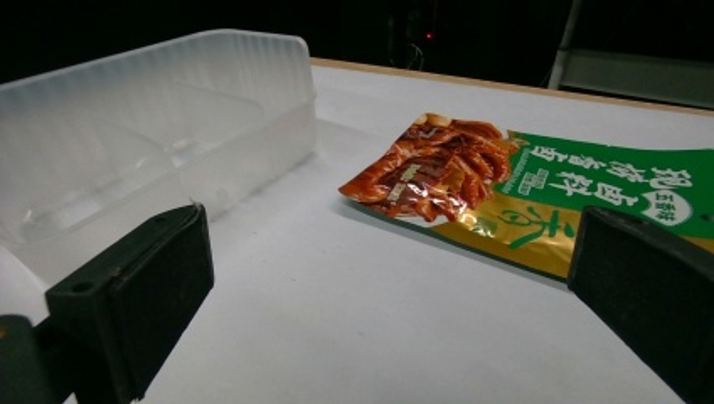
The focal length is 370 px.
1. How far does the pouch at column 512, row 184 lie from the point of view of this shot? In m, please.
Maybe 0.258 m.
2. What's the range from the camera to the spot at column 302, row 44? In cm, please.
The depth is 29.3 cm.
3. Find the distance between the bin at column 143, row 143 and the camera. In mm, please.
Looks like 241 mm.
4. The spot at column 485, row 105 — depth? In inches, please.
Looks like 15.4 in.
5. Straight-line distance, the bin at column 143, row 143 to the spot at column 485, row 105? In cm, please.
Straight line: 32.4 cm.
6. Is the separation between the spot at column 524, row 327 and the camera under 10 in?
Yes
